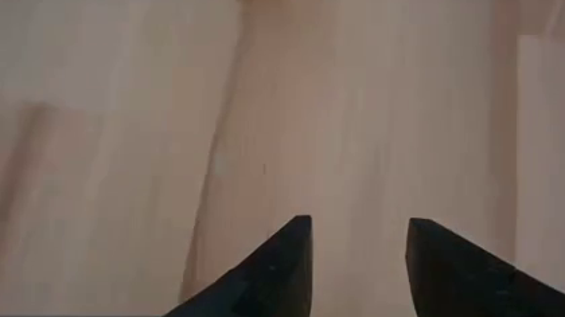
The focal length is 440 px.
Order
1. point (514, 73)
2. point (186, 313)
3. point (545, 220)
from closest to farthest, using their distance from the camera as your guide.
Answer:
point (186, 313), point (545, 220), point (514, 73)

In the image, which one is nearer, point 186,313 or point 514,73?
point 186,313

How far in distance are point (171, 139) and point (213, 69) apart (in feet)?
0.12

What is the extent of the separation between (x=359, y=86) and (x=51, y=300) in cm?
15.4

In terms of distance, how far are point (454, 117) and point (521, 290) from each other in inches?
5.82

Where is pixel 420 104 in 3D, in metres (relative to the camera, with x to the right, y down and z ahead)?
(0.065, -0.026, 0.201)

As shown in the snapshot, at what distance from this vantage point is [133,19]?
8.25 inches

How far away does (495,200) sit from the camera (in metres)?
0.19

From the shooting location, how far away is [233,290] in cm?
6.8

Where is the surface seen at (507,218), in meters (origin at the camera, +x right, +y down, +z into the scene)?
(0.101, 0.027, 0.185)

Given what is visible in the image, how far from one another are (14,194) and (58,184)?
0.055 ft

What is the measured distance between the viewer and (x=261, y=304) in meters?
0.06

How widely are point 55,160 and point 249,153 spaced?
0.260 feet

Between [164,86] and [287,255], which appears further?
[164,86]

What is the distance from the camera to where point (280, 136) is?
194mm

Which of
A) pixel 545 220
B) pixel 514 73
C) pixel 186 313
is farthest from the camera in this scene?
pixel 514 73

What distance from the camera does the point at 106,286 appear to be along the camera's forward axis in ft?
0.57

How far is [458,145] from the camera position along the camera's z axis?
0.20 metres

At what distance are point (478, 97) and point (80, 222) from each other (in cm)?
18.5

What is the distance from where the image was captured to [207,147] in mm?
192

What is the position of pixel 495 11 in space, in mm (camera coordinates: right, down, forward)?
(111, -77, 217)

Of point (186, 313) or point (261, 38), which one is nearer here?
point (186, 313)

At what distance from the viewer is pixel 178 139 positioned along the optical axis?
193 millimetres
